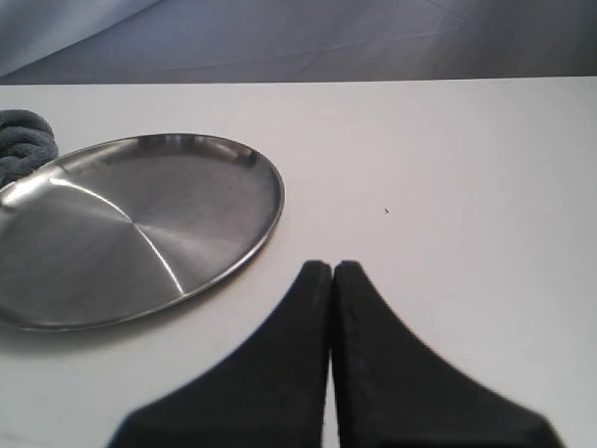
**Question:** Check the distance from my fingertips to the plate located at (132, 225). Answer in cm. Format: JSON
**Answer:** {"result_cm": 33.1}

